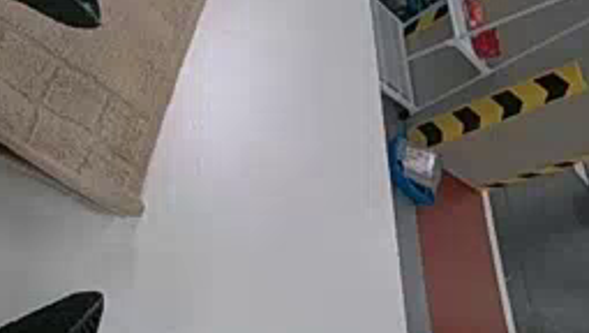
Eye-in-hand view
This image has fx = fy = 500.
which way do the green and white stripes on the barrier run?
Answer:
The barrier's stripes are yellow and black, not green and white, and they run diagonally across it.
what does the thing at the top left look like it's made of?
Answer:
terry cloth, probably cotton
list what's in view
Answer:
beige towel, white table, black gripper tips, striped yellow-black barriers, blue item with clear plastic, white metal frame, red floor strip
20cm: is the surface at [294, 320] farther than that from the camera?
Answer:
Yes
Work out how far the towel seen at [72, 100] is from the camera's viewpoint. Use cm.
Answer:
25cm
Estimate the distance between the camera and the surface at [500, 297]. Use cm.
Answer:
271cm
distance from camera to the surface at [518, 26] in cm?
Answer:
220cm
